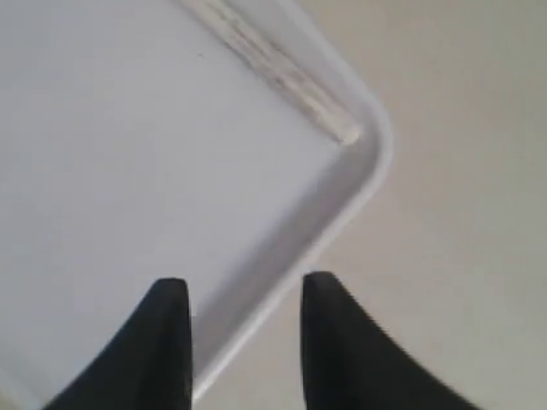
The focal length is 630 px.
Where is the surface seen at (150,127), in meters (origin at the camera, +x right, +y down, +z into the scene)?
(-0.053, -0.033, 0.271)

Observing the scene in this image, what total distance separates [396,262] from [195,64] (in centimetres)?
13.5

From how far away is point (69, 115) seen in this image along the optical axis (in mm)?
259

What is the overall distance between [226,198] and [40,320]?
0.093 metres

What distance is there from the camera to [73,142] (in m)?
0.261

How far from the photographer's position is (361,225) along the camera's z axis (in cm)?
30.8

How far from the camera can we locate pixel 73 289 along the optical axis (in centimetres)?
26.3

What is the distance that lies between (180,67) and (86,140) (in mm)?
52

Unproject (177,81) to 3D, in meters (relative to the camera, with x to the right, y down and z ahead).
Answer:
(-0.042, -0.054, 0.273)

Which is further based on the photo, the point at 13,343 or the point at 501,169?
the point at 501,169

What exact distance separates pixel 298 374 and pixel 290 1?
0.171 m

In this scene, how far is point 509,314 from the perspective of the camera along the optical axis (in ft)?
1.105

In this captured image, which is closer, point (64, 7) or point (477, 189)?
point (64, 7)

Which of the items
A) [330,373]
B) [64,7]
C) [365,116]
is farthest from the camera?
[365,116]

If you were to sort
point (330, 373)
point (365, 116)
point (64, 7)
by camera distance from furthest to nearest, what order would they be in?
point (365, 116) > point (64, 7) > point (330, 373)

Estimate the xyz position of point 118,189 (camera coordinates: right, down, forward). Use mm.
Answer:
(-66, -6, 268)

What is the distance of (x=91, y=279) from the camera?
0.871 ft

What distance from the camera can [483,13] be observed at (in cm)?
32.7

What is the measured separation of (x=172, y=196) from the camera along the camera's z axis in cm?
27.6

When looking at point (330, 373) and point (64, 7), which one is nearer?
point (330, 373)

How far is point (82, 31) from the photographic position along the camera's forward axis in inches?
10.15

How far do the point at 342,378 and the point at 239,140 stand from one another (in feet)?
0.675

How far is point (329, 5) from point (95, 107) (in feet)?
0.394
